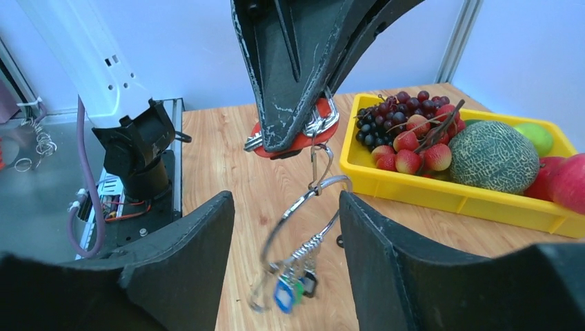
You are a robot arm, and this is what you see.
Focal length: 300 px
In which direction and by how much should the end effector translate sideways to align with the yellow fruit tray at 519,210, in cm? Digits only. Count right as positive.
32.7
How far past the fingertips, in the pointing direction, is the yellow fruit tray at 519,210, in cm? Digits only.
13.2
